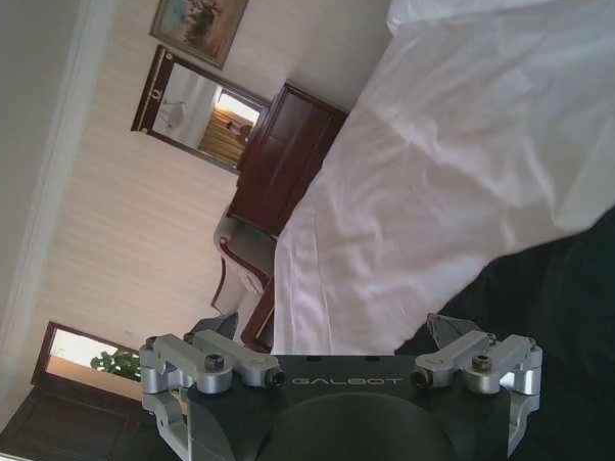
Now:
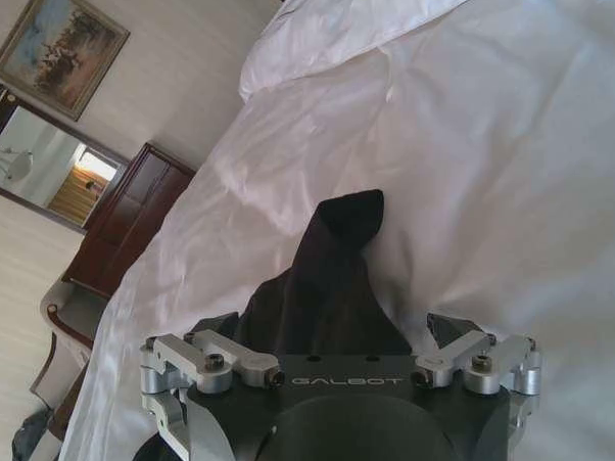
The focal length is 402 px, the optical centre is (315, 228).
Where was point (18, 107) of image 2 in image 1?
[175, 64]
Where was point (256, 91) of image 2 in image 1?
[411, 22]
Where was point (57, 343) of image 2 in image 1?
[226, 268]
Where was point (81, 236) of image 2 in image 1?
[234, 176]
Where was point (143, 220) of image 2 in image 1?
[288, 158]
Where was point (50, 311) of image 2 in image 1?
[221, 242]
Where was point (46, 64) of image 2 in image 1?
[191, 19]
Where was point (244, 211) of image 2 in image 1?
[442, 171]
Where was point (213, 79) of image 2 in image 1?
[342, 4]
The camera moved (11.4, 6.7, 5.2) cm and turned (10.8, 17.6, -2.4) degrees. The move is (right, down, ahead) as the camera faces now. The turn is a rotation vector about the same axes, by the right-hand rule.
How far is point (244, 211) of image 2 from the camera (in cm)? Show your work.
In image 1: (442, 171)
Lens distortion: small
Without the rotation = (442, 171) rotated by (-10.8, -17.6, 2.4) degrees = (314, 251)
Shift in x = 314 - 244 = 70 px
Pixels from centre = 314 - 315 = -1 px
Depth = (focal length × move right - pixels from centre × move ahead) / shift = (402 × 11.4 - (-1) × 5.2) / 70 = (4582.8 - (-5.2)) / 70 = 4588 / 70 = 65.5 cm
